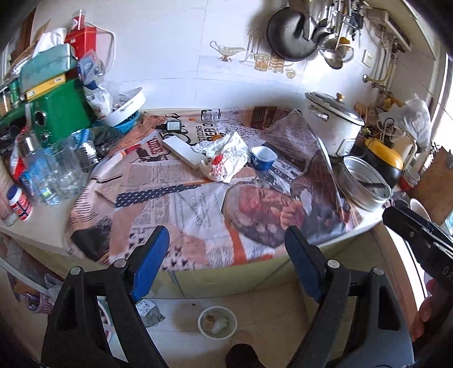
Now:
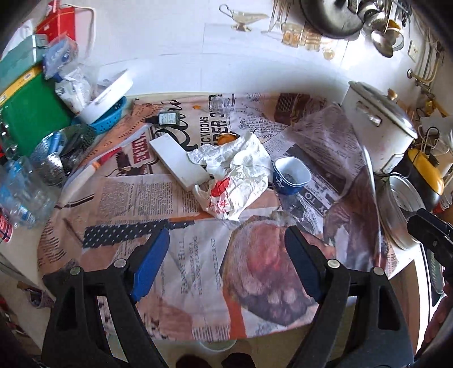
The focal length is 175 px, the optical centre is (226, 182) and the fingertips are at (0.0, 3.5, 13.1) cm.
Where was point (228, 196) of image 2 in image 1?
[223, 164]
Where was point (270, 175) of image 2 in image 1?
[248, 157]
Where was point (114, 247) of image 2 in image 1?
[143, 203]
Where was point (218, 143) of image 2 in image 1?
[212, 140]
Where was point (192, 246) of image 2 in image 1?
[201, 198]
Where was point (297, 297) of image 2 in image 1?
[277, 229]
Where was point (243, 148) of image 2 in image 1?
[229, 141]
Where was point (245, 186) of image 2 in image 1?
[233, 158]
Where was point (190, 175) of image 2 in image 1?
[196, 158]
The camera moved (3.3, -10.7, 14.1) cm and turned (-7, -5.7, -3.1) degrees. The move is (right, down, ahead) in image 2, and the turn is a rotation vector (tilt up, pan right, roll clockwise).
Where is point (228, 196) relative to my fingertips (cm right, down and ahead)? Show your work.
In image 1: (223, 164)
Lens distortion: small
Corrected for the turn = (223, 164) rotated by (7, 5.7, 3.1) degrees = (242, 142)
Disparity in y = 142 - 196 = -54 px
Pixels from centre = 142 - 182 = -40 px
Depth = (focal length * move down - pixels from centre * move ahead) / disparity = (175 * (-10.7) - (-40) * 14.1) / (-54) = (-1872.5 - (-564)) / (-54) = -1308.5 / (-54) = 24.2 cm
Right of the camera = (x - centre x) * depth / focal length = (228 - 226) * 24.2 / 175 = 0.3 cm
Down from the camera = (y - centre y) * depth / focal length = (196 - 182) * 24.2 / 175 = 1.9 cm
Offset = (right, down, depth) - fingertips = (0.3, 1.9, 24.2) - (0.0, 3.5, 13.1) = (0.3, -1.6, 11.1) cm
Would the fingertips close on that exact spot? no
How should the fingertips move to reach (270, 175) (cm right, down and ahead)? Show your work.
In image 1: (248, 157)
Lens distortion: small
Corrected for the turn = (248, 157) rotated by (7, 5.7, 3.1) degrees = (269, 136)
Disparity in y = 136 - 175 = -39 px
Pixels from centre = 136 - 182 = -46 px
Depth = (focal length * move down - pixels from centre * move ahead) / disparity = (175 * (-10.7) - (-46) * 14.1) / (-39) = (-1872.5 - (-648.6)) / (-39) = -1223.9 / (-39) = 31.4 cm
Right of the camera ≈ 8.1 cm
Down from the camera ≈ -1.2 cm
Offset = (right, down, depth) - fingertips = (8.1, -1.2, 31.4) - (0.0, 3.5, 13.1) = (8.1, -4.7, 18.3) cm
Would the fingertips close on that exact spot? no
